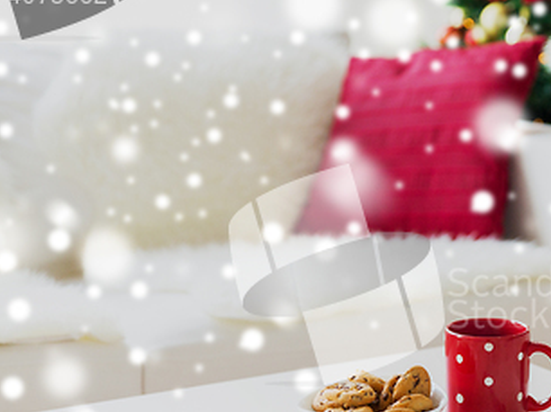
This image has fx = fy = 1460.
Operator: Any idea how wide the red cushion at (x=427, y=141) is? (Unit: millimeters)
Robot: I'd estimate 460 mm.
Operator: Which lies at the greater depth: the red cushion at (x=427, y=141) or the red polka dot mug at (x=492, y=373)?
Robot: The red cushion is farther.
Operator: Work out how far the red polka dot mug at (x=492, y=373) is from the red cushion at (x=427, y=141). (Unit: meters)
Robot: About 0.835 m.
